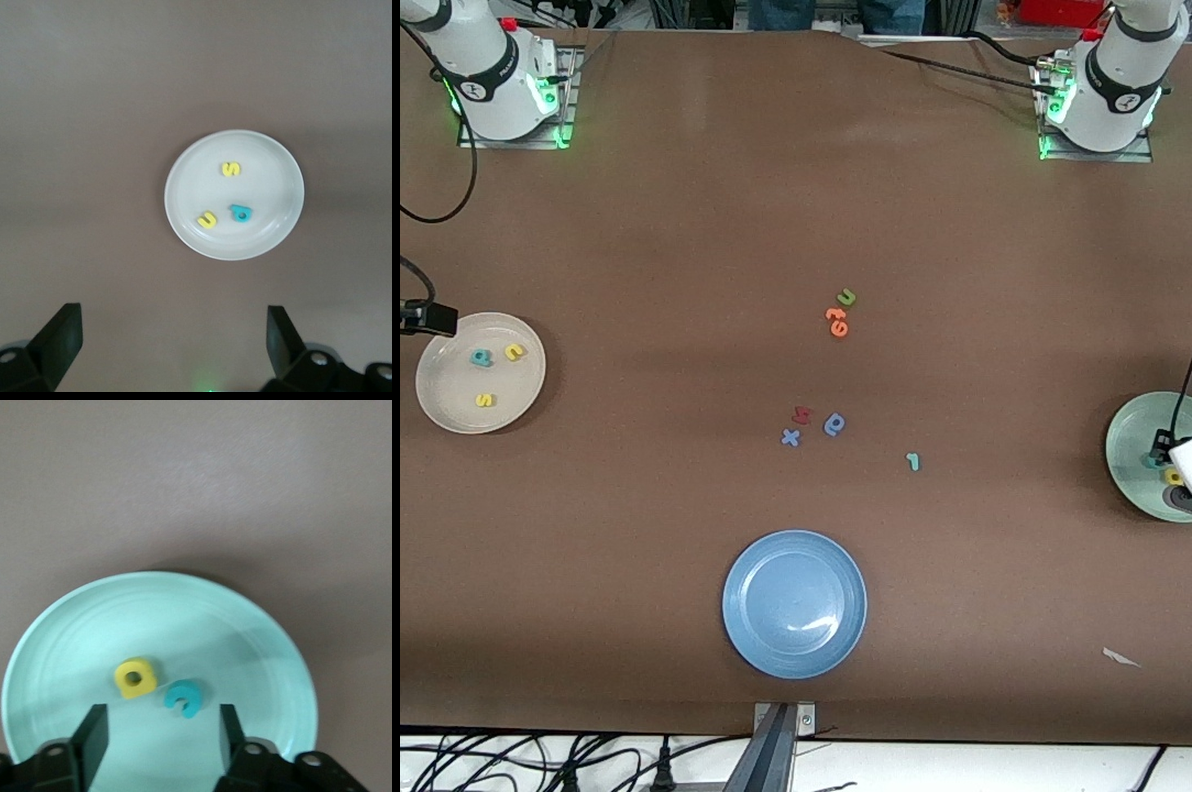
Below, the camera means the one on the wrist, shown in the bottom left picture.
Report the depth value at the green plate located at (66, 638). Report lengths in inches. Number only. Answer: 8
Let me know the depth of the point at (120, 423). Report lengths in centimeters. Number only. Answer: 18
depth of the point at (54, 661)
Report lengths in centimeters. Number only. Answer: 20
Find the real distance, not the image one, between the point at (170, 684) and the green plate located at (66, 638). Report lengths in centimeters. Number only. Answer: 7
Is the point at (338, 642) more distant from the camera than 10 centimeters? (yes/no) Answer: yes
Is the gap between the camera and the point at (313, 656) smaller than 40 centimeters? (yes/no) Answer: yes
